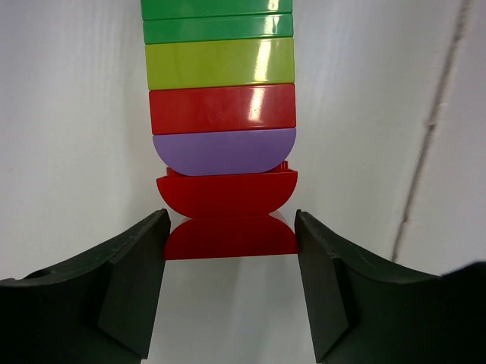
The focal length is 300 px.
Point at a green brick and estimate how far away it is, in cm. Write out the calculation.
Location: (222, 28)
Edge pixels: (144, 32), (292, 24)
Span in the image = √((292 - 144)² + (32 - 24)²) = 148 px
Real span ≈ 6.1 cm
Depth = focal length × real span / span in the image = 300 × 6.1 / 148 = 12.4 cm
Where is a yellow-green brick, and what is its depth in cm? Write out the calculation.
Location: (240, 62)
Edge pixels: (146, 67), (293, 60)
Span in the image = √((293 - 146)² + (67 - 60)²) = 147 px
Real span ≈ 6.2 cm
Depth = focal length × real span / span in the image = 300 × 6.2 / 147 = 12.7 cm
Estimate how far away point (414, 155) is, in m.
0.199
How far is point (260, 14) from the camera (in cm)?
12.1
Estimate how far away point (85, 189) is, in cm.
17.6
